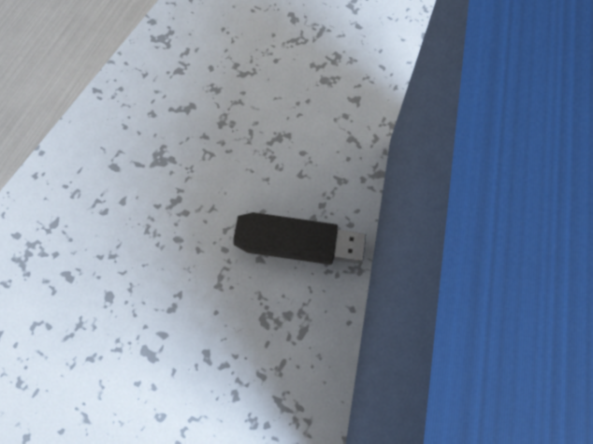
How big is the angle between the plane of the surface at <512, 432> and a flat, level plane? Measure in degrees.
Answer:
0°
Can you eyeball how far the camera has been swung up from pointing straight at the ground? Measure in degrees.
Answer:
23°
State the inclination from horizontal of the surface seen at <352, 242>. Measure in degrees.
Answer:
0°
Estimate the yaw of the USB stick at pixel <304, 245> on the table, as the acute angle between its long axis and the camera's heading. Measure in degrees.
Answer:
87°
